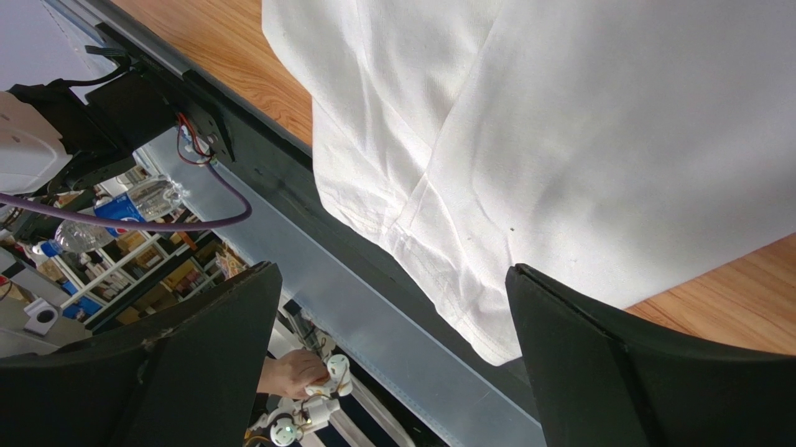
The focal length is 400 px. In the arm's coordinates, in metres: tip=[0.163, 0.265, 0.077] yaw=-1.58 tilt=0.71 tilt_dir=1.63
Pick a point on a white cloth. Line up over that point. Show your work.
White cloth: at (556, 135)
Where the gripper would land: (485, 171)
Error right in the image ≈ 0.023 m
Error up in the image ≈ 0.032 m
Image right, in the arm's axes = (cos(yaw), sin(yaw)) = (cos(-1.58), sin(-1.58)) = (-0.009, -1.000)
Image up, in the arm's axes = (-sin(yaw), cos(yaw)) = (1.000, -0.009)
Move = error right · image right + error up · image up = 0.023 · (-0.009, -1.000) + 0.032 · (1.000, -0.009) = (0.032, -0.023) m
New position = tip + move = (0.163, 0.265) + (0.032, -0.023) = (0.195, 0.242) m
Length of the move = √(0.032² + (-0.023)²) = 0.039 m
Lined up already (within 0.02 m)? 0.039 ≥ 0.02, so no
